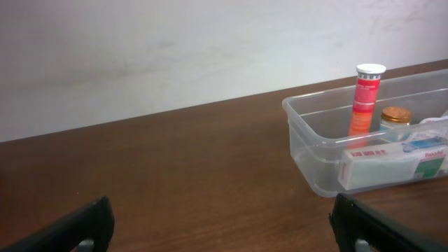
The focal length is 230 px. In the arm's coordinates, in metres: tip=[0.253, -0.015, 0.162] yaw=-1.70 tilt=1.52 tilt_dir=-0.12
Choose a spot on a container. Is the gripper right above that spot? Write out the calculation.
Container: pixel (318, 110)
Spot straight below the gripper: below the image
Offset right in the image ~ 0.140 m
Offset up in the image ~ 0.265 m
Image right, in the arm's axes = (cos(yaw), sin(yaw)) = (cos(-1.70), sin(-1.70)) = (-0.129, -0.992)
Image up, in the arm's axes = (-sin(yaw), cos(yaw)) = (0.992, -0.129)
Move = offset right * image right + offset up * image up = 0.140 * (-0.129, -0.992) + 0.265 * (0.992, -0.129) = (0.245, -0.173) m
Goal = tip + move = (0.253, -0.015) + (0.245, -0.173) = (0.498, -0.188) m
Distance to move = sqrt(0.245**2 + (-0.173)**2) = 0.300 m
Lined up (within 0.02 m)? 0.300 >= 0.02, so no
